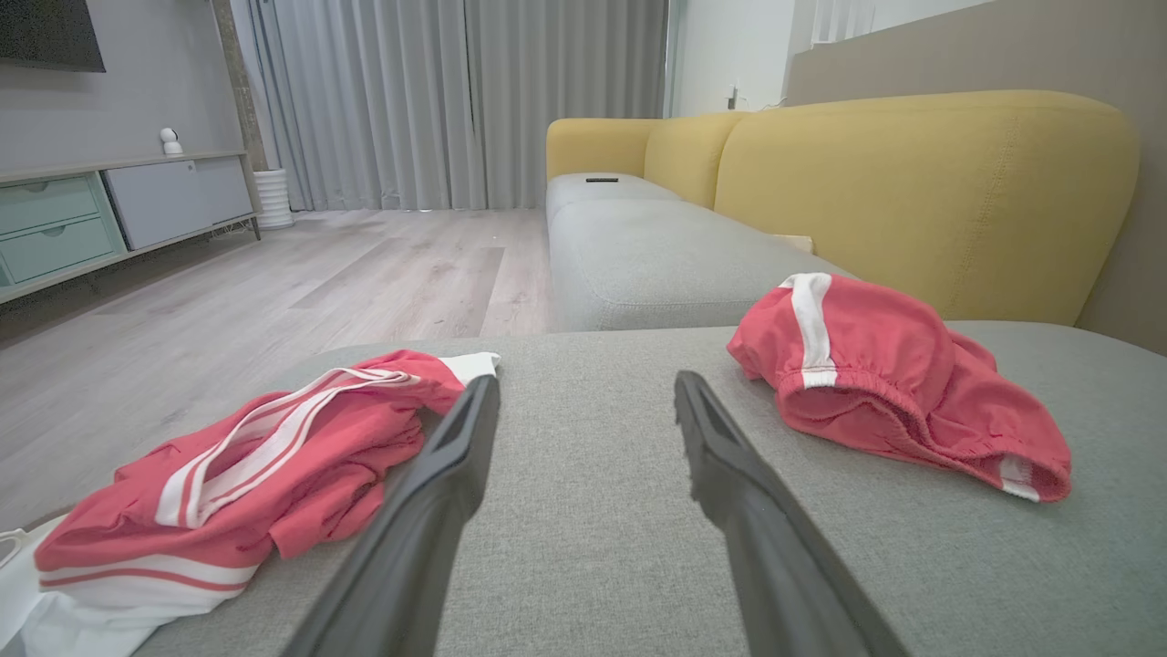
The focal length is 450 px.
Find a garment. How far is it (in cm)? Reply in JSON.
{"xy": [889, 386], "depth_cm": 29.1}
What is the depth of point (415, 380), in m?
0.292
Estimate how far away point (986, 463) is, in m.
0.279
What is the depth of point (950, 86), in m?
1.029
